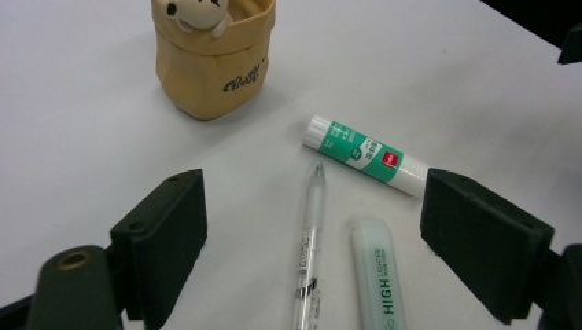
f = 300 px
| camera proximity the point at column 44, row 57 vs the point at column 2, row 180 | the point at column 2, row 180 |
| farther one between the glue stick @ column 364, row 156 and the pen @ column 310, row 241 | the glue stick |
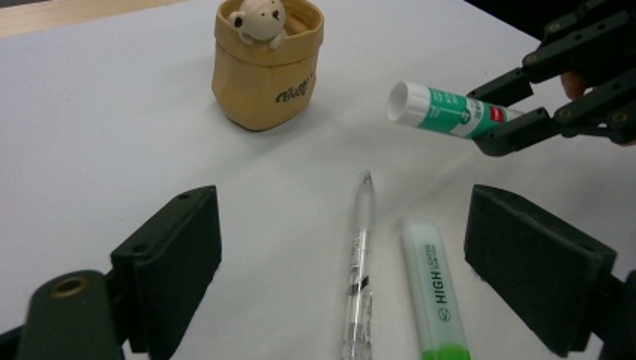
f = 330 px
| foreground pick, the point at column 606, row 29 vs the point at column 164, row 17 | the point at column 606, row 29 |
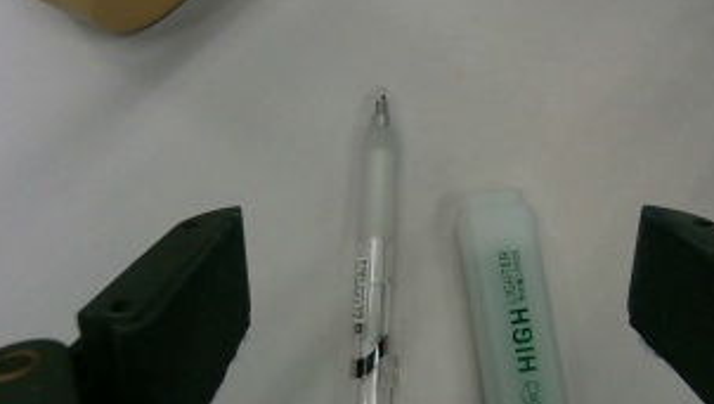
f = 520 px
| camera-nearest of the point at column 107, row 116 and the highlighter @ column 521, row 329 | the highlighter @ column 521, row 329 |
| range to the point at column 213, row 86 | 18.8 centimetres |
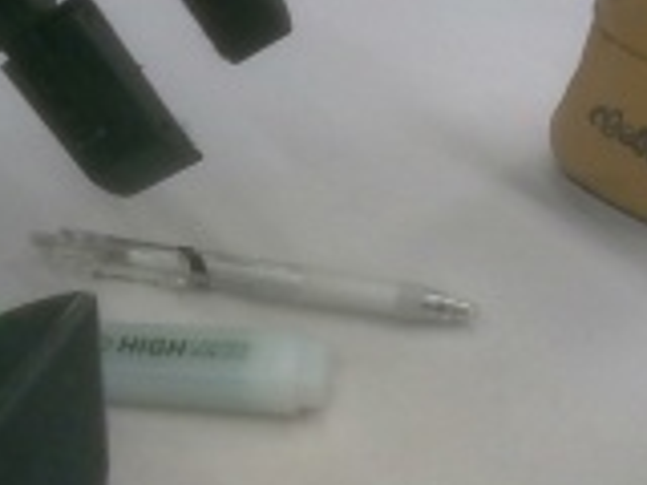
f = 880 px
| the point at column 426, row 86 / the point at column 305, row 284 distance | 14.7 centimetres |
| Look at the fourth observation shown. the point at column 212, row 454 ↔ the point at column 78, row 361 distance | 14.1 centimetres |
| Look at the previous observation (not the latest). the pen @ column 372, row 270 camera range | 16.2 centimetres |
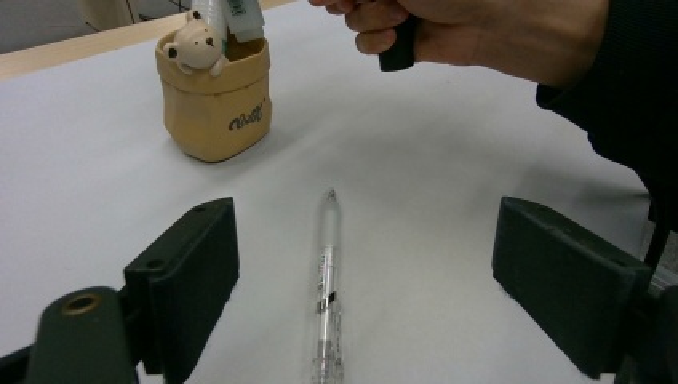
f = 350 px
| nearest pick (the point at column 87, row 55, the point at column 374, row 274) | the point at column 374, row 274 |
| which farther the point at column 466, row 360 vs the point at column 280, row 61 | the point at column 280, row 61 |
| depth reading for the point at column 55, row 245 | 20.5 centimetres |
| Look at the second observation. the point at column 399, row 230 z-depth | 22.6 centimetres |
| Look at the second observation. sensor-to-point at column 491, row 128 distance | 19.9 centimetres |
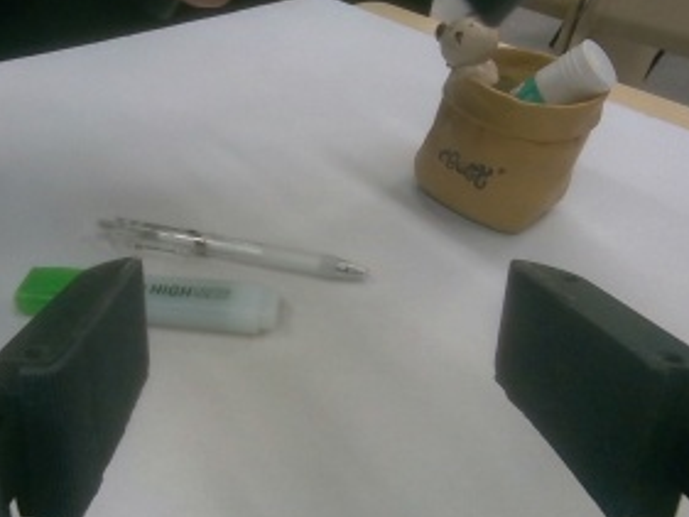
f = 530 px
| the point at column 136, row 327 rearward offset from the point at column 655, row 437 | 2.0 centimetres |
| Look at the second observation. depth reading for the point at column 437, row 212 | 24.1 centimetres |
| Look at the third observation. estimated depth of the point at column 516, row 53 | 19.1 centimetres |
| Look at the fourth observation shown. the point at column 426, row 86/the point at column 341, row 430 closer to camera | the point at column 341, row 430 |
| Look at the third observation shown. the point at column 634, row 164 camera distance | 17.9 centimetres |
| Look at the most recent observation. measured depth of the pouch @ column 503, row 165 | 28.2 centimetres |
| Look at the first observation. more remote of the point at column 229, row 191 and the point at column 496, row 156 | the point at column 496, row 156 |
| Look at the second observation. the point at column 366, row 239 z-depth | 20.7 centimetres |
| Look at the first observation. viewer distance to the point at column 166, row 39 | 18.4 centimetres |
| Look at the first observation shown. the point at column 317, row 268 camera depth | 17.9 centimetres |
